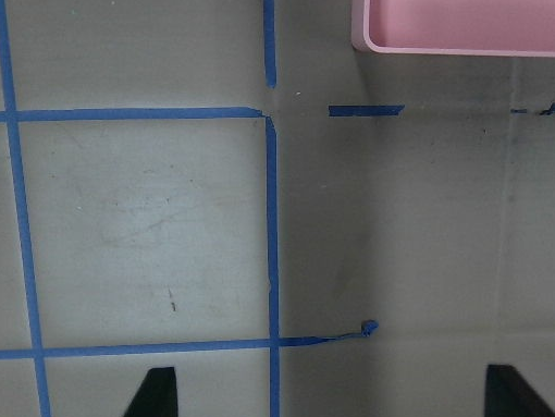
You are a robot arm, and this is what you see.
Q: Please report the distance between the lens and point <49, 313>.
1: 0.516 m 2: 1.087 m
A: 1: 0.516 m
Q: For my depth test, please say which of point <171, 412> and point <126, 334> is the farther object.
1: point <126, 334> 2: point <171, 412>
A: 1: point <126, 334>
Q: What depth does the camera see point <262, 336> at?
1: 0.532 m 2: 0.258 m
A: 1: 0.532 m
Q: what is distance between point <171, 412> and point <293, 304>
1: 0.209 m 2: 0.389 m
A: 2: 0.389 m
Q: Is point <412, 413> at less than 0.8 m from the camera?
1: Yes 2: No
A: 1: Yes
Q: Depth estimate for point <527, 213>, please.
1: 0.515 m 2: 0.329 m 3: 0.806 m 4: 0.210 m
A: 1: 0.515 m
